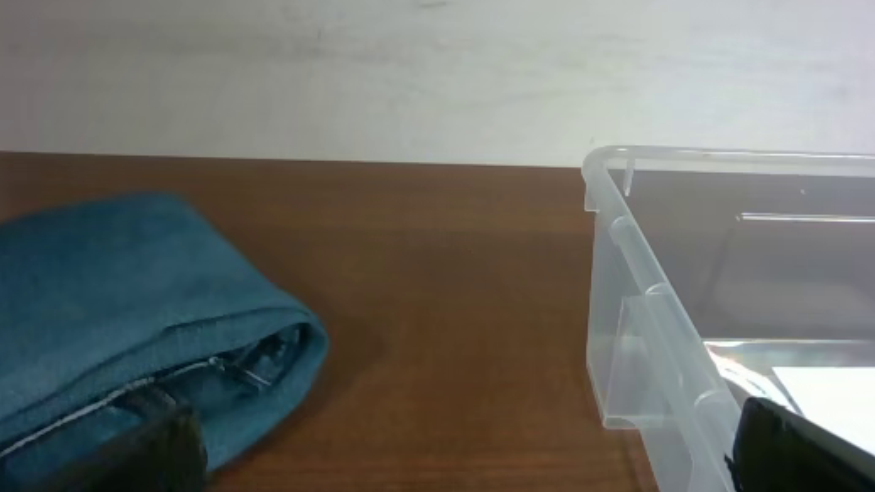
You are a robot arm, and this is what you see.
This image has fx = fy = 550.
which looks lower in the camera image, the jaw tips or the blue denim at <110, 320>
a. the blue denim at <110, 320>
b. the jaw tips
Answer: b
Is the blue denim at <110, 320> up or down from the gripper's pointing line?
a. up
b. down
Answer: b
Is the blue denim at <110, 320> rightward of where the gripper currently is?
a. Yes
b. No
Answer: b
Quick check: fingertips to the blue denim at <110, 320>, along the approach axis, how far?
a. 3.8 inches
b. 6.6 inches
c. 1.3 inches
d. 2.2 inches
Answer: b
